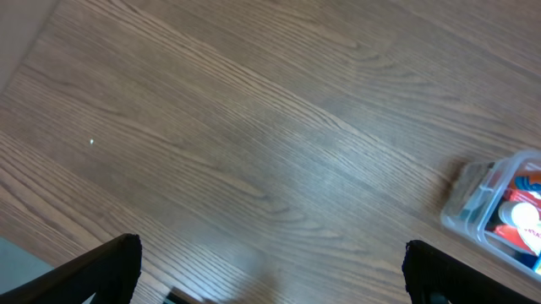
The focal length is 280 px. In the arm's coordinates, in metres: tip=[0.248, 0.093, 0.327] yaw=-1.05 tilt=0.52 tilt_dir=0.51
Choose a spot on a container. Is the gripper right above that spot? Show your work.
Container: pixel (494, 182)
Going straight down, the gripper lands at: (269, 188)
Offset right in the picture ≈ 0.284 m
Offset up in the picture ≈ 0.015 m
Picture right, in the arm's axes = (cos(yaw), sin(yaw)) = (cos(-1.05), sin(-1.05)) = (0.498, -0.867)
Picture up, in the arm's axes = (-sin(yaw), cos(yaw)) = (0.867, 0.498)
Move = offset right × picture right + offset up × picture up = 0.284 × (0.498, -0.867) + 0.015 × (0.867, 0.498) = (0.154, -0.239) m
Target = tip + move = (0.248, 0.093) + (0.154, -0.239) = (0.402, -0.146) m
Distance to move = √(0.154² + (-0.239)²) = 0.284 m
Lined up (within 0.02 m)? 0.284 ≥ 0.02, so no
